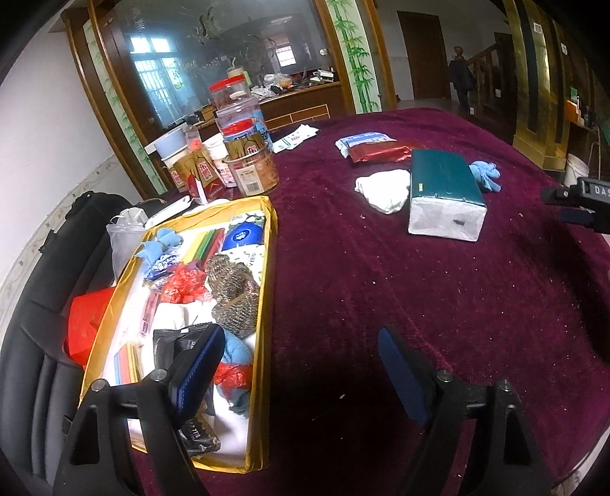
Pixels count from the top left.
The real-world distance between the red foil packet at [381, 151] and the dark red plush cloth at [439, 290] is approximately 11.6 inches.
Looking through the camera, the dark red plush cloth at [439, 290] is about 7.9 inches away.
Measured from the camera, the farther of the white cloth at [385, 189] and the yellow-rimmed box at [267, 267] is the white cloth.
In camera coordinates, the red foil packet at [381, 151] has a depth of 14.9 inches.
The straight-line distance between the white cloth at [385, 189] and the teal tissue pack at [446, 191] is 3.6 inches.
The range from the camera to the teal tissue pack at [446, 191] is 8.3 inches.
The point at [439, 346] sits 6.5 inches from the camera.
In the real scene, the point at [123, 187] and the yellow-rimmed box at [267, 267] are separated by 69.5 inches, point to point.
